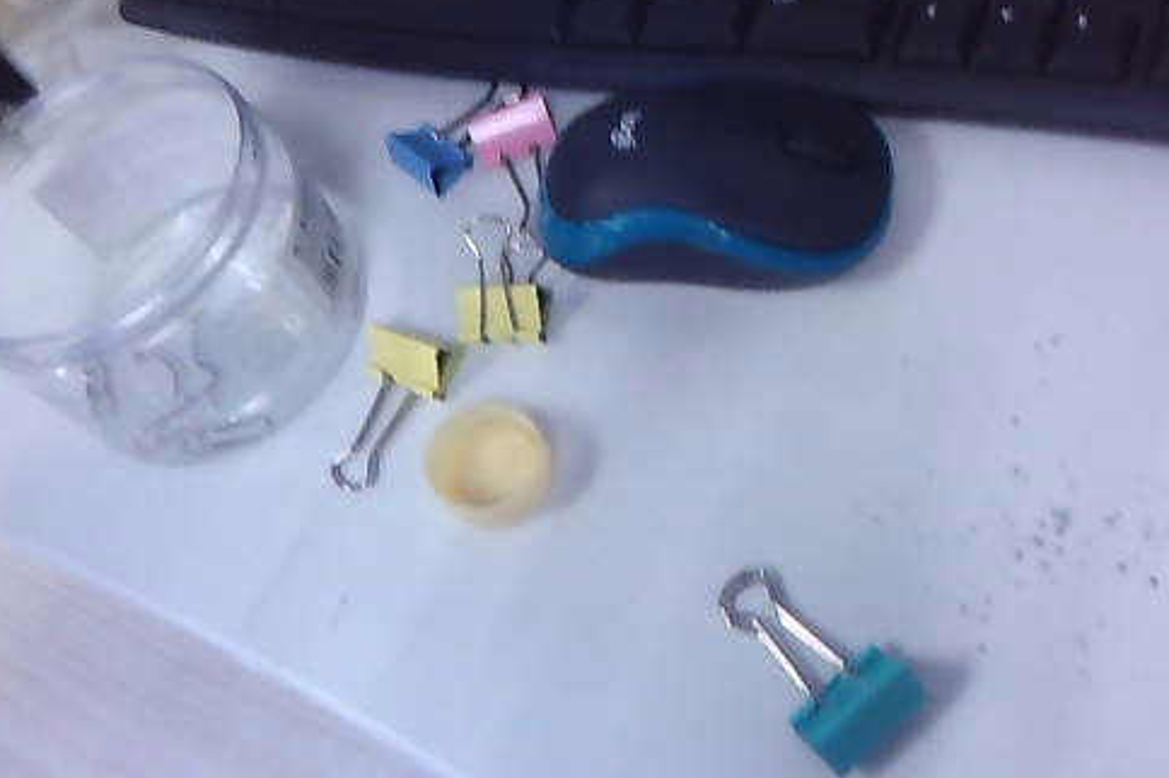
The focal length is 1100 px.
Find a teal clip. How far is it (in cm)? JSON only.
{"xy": [848, 718], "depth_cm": 23.0}
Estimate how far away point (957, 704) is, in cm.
23.7
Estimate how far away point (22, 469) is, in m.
0.347
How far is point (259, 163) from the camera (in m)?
0.293
